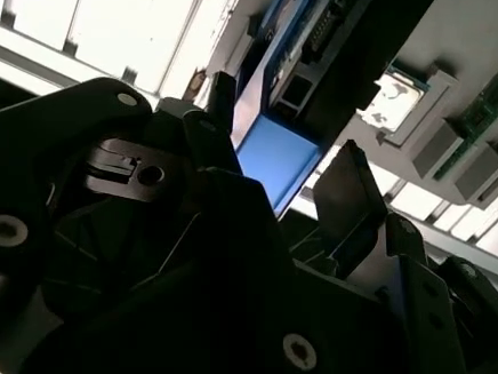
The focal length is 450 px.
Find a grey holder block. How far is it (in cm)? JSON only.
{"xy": [443, 142], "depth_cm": 27.6}
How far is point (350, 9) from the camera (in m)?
0.114
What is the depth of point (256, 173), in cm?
13.4
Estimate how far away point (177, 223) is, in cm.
10.1
